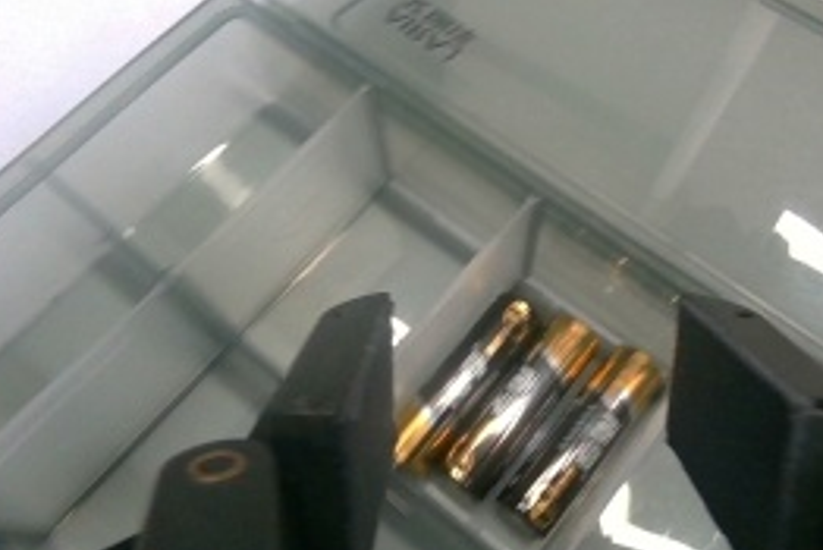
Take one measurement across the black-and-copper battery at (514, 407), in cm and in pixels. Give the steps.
Physical size ≈ 4.7 cm
Endpoints: (458, 478), (581, 324)
Apparent size = √((581 - 458)² + (478 - 324)²) = 197 px
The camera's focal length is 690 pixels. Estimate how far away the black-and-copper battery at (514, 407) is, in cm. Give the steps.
Distance from the camera = focal length · physical size / apparent size = 690 · 4.7 / 197 = 16.5 cm
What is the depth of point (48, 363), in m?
0.177
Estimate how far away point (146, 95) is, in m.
0.167
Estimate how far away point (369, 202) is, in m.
0.192
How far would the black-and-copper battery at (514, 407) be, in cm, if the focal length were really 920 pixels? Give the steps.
Distance from the camera = focal length · physical size / apparent size = 920 · 4.7 / 197 = 21.9 cm
